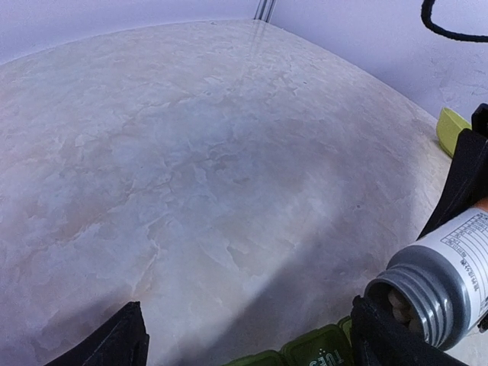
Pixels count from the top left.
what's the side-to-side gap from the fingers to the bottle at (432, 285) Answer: Around 6.6 cm to the right.
